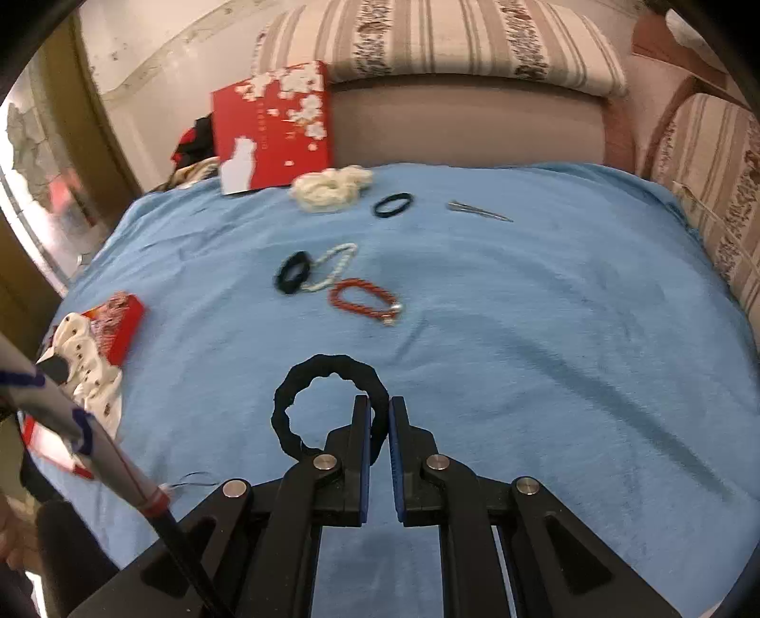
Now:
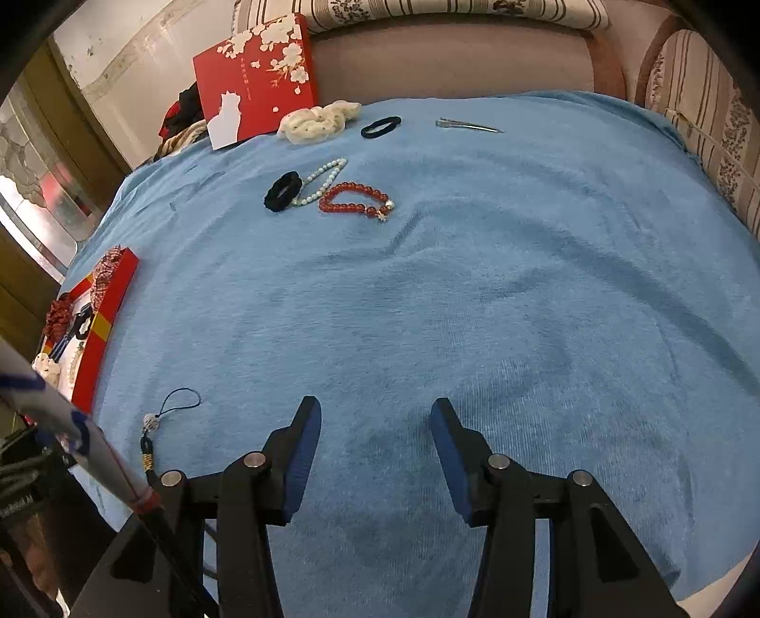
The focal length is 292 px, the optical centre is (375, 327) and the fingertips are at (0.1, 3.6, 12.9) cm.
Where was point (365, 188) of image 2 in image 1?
[374, 287]
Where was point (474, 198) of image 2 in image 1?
[477, 309]
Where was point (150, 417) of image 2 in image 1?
[166, 486]
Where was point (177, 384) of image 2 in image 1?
[189, 460]
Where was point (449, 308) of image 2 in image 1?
[443, 428]
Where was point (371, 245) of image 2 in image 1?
[376, 353]
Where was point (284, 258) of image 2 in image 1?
[292, 352]
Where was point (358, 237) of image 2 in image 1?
[364, 342]
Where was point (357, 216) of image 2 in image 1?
[365, 318]
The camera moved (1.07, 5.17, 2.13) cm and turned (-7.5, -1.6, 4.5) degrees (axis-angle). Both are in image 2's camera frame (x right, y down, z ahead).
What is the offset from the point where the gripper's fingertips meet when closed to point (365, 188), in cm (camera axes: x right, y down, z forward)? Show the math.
In image 1: (374, 287)
Lens distortion: too large to triangulate
Depth by eye: about 23.9 cm
Right of the camera: about -0.9 cm
Down from the camera: about -12.3 cm
From the fingertips = (right, down, depth) - fingertips = (-0.9, -12.3, 23.9) - (0.1, 3.6, 12.9) = (-1.0, -15.9, 11.0) cm
Between the fingers? no
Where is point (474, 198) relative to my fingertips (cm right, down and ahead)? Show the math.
In image 1: (477, 309)
Lens distortion: too large to triangulate
Depth by eye: about 21.6 cm
Right of the camera: about 8.2 cm
Down from the camera: about -10.7 cm
From the fingertips = (right, down, depth) - fingertips = (8.2, -10.7, 21.6) - (0.1, 3.6, 12.9) = (8.1, -14.3, 8.7) cm
Between the fingers? no
